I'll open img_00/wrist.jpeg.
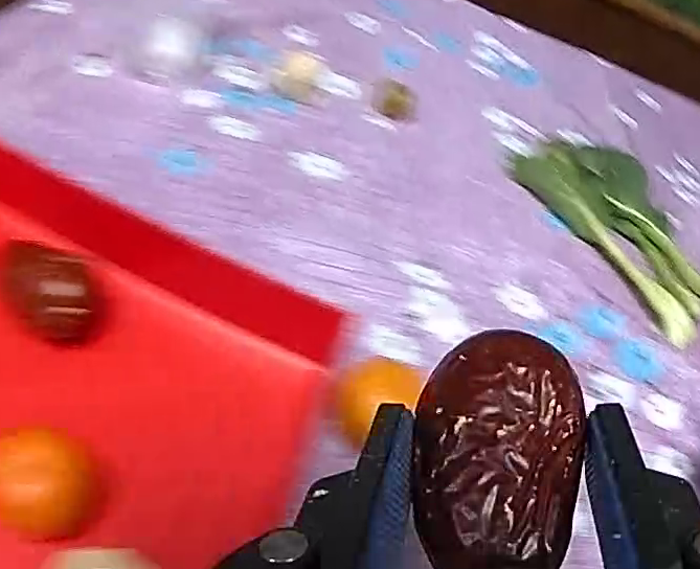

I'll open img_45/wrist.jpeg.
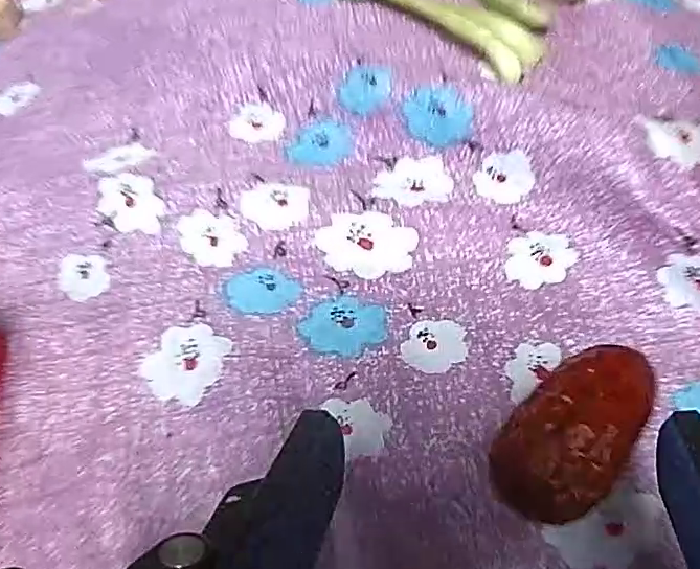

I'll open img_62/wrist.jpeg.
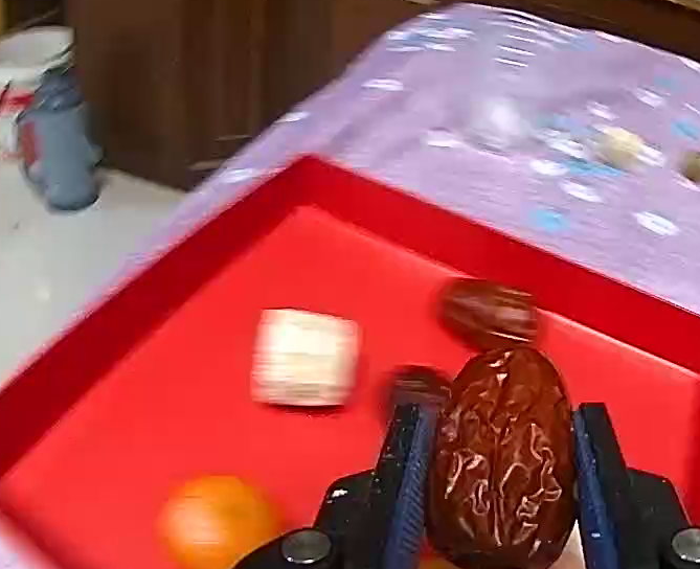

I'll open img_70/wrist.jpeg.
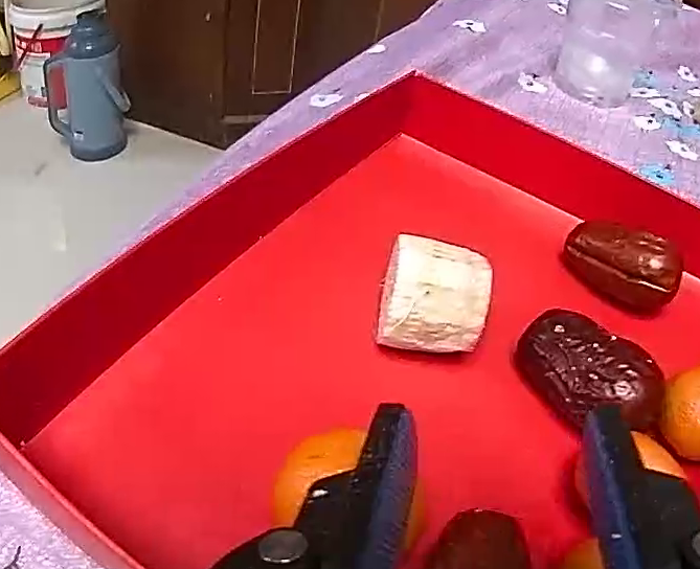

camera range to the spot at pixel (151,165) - 156.9 cm.
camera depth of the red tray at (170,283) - 19.5 cm.
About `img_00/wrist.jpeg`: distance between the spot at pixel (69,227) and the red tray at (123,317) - 4.5 cm.
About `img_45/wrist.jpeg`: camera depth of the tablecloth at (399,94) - 19.8 cm.
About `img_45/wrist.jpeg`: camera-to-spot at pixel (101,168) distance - 21.6 cm.
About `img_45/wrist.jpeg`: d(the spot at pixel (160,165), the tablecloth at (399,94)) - 8.5 cm.
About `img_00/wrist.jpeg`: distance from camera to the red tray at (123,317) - 23.7 cm.
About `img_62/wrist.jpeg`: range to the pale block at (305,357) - 23.0 cm.
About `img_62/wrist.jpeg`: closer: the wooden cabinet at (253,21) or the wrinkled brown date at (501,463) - The wrinkled brown date.
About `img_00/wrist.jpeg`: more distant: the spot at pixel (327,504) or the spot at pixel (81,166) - The spot at pixel (81,166).
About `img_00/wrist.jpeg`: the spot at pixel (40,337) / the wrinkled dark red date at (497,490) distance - 18.2 cm.
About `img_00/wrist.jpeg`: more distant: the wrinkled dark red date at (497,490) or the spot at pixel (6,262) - The spot at pixel (6,262).
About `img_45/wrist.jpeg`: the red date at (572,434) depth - 11.9 cm.
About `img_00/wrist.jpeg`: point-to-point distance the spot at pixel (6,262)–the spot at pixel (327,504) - 17.5 cm.
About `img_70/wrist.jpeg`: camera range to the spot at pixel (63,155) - 157.1 cm.
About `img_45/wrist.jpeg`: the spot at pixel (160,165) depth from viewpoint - 21.3 cm.
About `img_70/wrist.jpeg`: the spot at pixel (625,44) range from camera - 35.8 cm.
